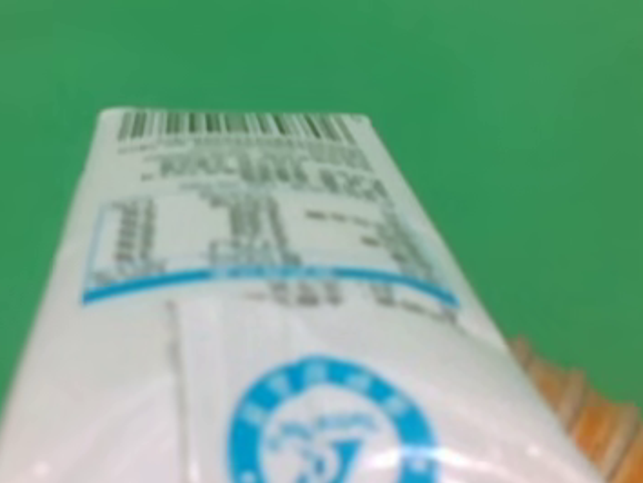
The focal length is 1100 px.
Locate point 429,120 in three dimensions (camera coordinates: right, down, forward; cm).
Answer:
(3.9, -4.4, 40.5)

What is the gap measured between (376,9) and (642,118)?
10.2 centimetres

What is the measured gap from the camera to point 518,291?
15.50 inches

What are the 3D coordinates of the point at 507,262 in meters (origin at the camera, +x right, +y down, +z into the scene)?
(0.065, 0.007, 0.396)

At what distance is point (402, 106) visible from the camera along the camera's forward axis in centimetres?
40.4

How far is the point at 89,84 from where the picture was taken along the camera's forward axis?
0.373m

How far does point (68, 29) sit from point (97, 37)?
0.010 meters

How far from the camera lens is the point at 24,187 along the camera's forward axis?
14.35 inches

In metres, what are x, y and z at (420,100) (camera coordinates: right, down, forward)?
(0.036, -0.051, 0.406)

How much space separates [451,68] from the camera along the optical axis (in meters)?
0.410

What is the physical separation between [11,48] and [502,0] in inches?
7.11

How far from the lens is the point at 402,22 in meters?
0.410

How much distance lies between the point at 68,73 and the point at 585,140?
0.185m

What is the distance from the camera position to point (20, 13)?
375mm

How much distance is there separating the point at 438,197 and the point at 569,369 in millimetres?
74

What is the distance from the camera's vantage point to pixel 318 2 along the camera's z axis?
401 millimetres

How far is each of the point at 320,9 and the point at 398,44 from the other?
3.2 centimetres

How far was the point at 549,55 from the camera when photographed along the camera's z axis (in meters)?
0.413
